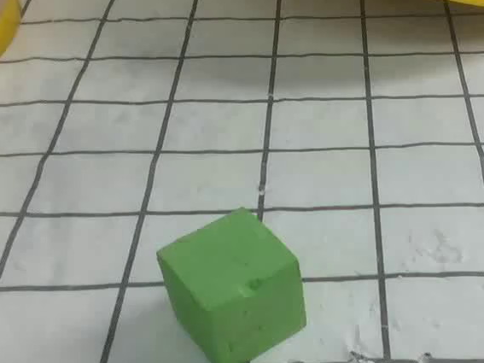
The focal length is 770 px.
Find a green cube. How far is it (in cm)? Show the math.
Position in the image: (232, 276)
Edge pixels: (199, 228), (272, 346)
Apparent size = √((272 − 199)² + (346 − 228)²) = 139 px
Physical size ≈ 4.6 cm
Depth = focal length × physical size / apparent size = 770 × 4.6 / 139 = 25.5 cm
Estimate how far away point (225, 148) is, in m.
0.347
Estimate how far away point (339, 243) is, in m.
0.302
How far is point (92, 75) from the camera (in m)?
0.392
